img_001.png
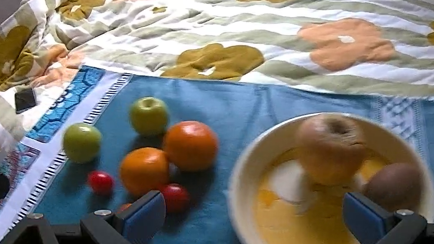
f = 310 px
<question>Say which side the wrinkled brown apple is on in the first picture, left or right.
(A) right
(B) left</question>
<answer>A</answer>
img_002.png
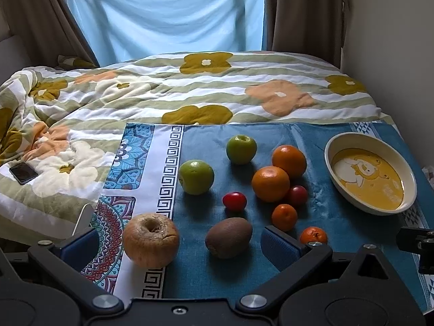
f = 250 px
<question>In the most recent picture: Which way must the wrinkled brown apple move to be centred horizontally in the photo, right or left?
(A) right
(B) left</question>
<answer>A</answer>
